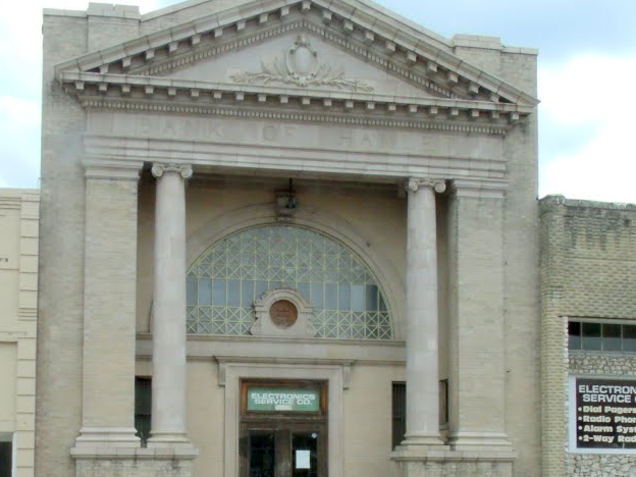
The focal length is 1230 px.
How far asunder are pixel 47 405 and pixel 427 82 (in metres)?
10.1

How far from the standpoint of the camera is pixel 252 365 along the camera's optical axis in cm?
2624

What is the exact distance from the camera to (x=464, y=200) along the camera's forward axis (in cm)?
2582

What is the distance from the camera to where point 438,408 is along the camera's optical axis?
25.8 meters

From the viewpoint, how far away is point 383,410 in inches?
1055

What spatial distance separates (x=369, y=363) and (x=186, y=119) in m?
6.71

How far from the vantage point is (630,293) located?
2637 cm

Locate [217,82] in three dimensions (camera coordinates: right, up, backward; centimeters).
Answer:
(-199, 310, -2444)

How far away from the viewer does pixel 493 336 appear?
25.5 m

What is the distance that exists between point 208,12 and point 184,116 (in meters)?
2.44

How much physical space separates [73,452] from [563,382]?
10.1m

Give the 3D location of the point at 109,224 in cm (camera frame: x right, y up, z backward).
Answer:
(-408, 27, -2412)

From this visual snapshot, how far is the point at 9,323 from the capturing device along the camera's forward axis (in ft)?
76.9

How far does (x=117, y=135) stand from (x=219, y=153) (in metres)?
2.04

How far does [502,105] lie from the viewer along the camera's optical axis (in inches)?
1010

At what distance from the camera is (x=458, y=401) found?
82.6 feet

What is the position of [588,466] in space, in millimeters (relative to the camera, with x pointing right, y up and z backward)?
(5845, -4919, -26366)

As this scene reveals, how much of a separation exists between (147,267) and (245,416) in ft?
12.5
